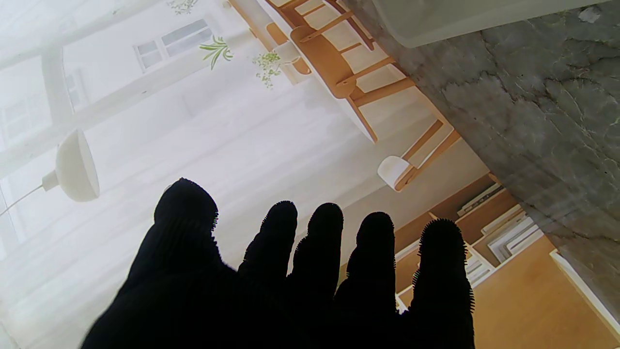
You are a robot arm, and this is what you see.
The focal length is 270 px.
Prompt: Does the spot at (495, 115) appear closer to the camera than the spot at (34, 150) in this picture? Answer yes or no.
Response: Yes

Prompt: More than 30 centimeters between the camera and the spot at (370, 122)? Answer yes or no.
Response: Yes

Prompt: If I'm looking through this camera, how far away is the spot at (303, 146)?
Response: 42.1 centimeters

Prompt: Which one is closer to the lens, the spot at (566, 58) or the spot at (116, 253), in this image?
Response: The spot at (566, 58)

